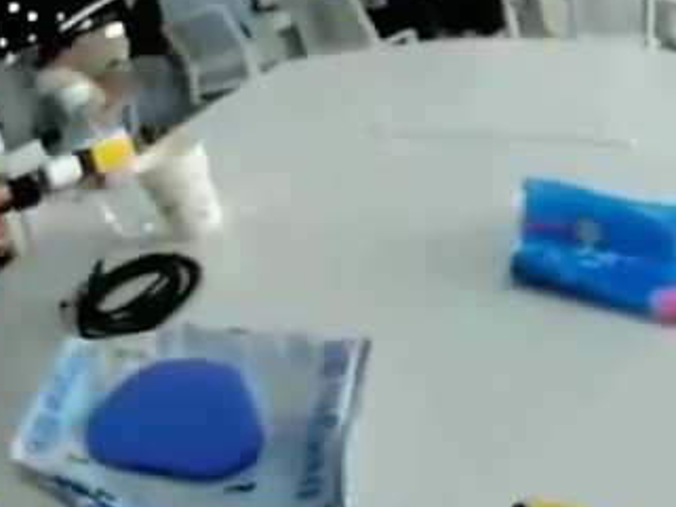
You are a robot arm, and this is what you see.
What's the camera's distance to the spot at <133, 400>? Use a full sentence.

The spot at <133, 400> lies at roughly 22.8cm from the camera.

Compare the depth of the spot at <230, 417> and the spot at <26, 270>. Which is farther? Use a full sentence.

Between the spot at <26, 270> and the spot at <230, 417>, the one that lies farther from the camera is the spot at <26, 270>.

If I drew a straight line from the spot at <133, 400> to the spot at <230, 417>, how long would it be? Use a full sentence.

The real-world distance between the spot at <133, 400> and the spot at <230, 417> is approximately 6.7cm.

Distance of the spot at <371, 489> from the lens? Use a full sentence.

The spot at <371, 489> has a depth from the camera of 17.4cm.

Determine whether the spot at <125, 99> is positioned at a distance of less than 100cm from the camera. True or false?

false

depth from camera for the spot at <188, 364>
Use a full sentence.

The spot at <188, 364> lies at roughly 24.4cm from the camera.

